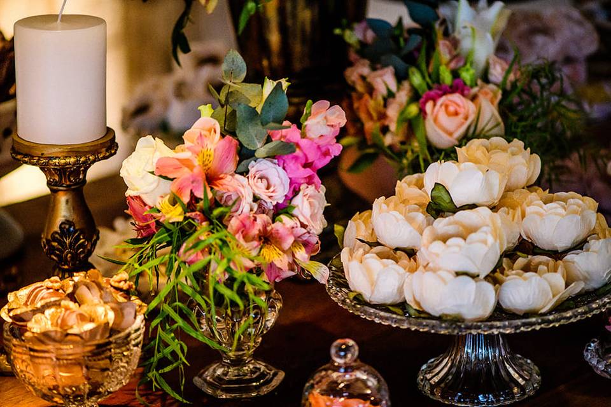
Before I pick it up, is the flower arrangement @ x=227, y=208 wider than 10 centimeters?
yes

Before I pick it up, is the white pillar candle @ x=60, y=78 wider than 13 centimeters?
no

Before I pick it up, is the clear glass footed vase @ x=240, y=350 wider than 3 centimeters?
yes

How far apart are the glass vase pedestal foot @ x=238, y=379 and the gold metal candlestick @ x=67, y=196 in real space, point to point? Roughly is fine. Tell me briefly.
Approximately 19 centimeters.

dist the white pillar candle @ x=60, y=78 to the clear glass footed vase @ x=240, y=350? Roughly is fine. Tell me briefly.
About 25 centimeters apart.

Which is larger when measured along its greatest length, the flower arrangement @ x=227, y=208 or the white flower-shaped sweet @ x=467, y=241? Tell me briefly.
The flower arrangement.

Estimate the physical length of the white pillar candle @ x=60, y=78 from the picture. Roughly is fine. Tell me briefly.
Roughly 10 centimeters.

